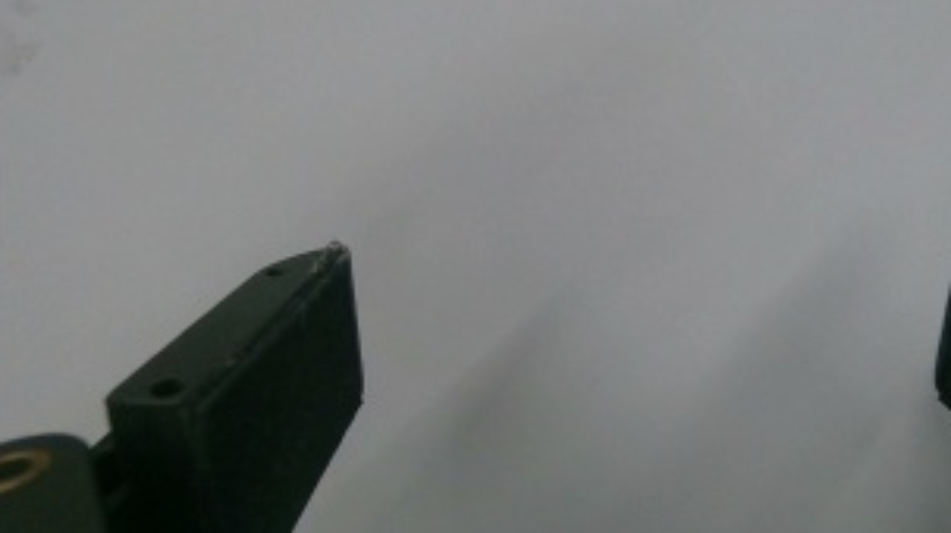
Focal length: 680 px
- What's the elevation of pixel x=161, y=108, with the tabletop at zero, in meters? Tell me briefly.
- Its height is 0.000 m.
